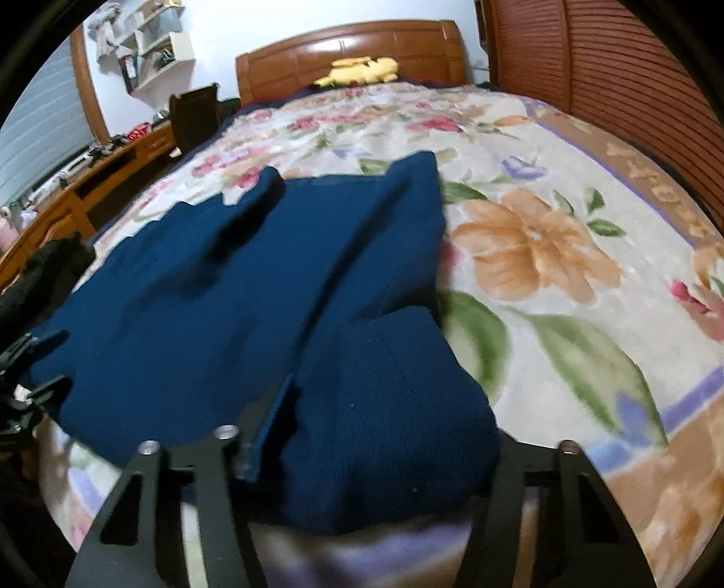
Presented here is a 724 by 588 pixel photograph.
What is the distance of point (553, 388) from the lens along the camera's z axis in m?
0.135

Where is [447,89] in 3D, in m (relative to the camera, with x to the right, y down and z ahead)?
(0.431, -1.094, 1.054)

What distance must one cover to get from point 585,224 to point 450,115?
0.523m

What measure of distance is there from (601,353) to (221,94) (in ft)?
7.572

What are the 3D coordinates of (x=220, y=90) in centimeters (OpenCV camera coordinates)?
(-98.9, -155.2, 137.9)

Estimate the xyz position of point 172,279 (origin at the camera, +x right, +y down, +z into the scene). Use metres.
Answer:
(-0.164, -0.027, 0.211)

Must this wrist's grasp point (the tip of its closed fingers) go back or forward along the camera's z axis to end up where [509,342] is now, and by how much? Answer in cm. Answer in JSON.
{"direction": "forward", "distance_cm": 2.6}

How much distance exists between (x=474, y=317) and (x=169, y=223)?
38.3 cm

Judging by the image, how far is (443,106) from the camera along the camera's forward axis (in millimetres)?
668

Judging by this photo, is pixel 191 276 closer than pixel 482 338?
No

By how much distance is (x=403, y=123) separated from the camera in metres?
0.546

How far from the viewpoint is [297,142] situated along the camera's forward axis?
592mm

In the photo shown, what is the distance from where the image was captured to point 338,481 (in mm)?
67

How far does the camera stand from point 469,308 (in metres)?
0.175

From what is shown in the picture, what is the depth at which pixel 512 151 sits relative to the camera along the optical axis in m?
0.337

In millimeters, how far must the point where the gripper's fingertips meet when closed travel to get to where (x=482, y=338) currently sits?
82

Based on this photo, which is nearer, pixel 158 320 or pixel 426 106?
pixel 158 320

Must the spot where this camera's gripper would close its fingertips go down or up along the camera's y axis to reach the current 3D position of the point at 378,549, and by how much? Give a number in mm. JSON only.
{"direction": "down", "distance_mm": 71}

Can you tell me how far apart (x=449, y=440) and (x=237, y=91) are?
7.236ft

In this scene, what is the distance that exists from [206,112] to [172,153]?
38.2cm

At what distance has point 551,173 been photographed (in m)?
0.274

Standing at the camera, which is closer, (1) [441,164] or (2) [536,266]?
(2) [536,266]

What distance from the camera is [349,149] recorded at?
45.9cm

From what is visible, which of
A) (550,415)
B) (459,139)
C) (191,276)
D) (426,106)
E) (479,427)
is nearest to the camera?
(479,427)

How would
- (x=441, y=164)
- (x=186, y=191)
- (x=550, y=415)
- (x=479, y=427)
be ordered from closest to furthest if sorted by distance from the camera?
1. (x=479, y=427)
2. (x=550, y=415)
3. (x=441, y=164)
4. (x=186, y=191)

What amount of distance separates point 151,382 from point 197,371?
0.039 meters

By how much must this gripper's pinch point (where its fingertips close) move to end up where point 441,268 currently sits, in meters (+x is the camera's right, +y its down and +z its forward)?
(0.058, -0.067, 0.072)
